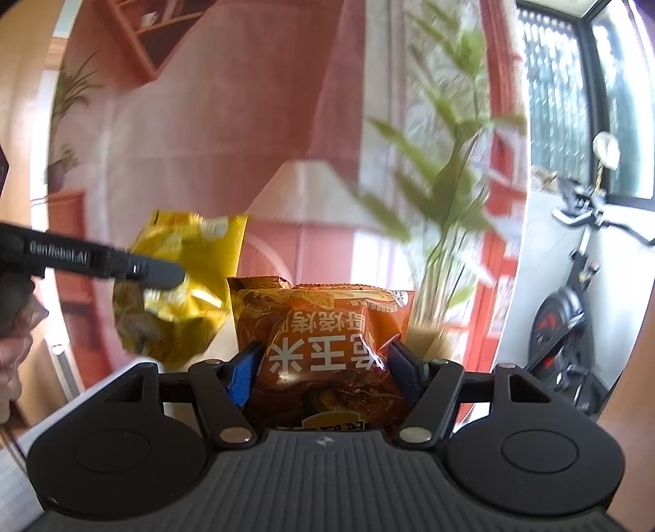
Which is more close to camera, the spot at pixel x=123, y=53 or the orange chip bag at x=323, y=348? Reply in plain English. The orange chip bag at x=323, y=348 is nearer.
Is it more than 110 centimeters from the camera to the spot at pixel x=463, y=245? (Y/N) N
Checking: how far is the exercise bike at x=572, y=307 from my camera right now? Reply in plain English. It's 93.1 centimeters away.
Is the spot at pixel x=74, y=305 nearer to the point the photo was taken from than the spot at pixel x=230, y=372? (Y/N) N
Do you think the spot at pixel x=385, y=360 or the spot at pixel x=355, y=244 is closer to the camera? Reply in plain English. The spot at pixel x=385, y=360.
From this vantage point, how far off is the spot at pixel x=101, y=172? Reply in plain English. It's roughly 55.8 centimeters from the lens.
